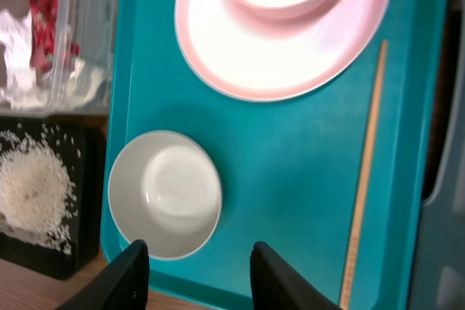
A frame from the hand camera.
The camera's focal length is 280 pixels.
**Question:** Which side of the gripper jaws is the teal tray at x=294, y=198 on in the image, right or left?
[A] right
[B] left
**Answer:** [A]

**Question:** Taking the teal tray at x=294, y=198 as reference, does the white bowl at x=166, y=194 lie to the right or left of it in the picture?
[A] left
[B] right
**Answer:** [A]

